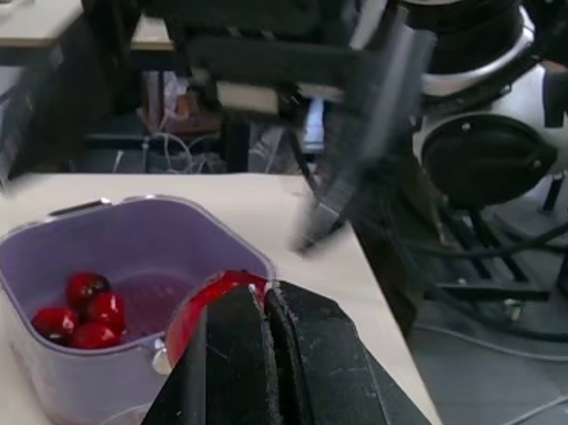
How far does the camera sit from the spot at pixel [62, 129]?
162 millimeters
Camera distance of the spot at pixel [438, 123]?
327 millimeters
which of the spot at pixel [181, 313] and the spot at pixel [468, 163] does the camera see from farther away
the spot at pixel [468, 163]
How far is the spot at pixel [109, 229] from the spot at pixel [200, 5]?
283 millimeters
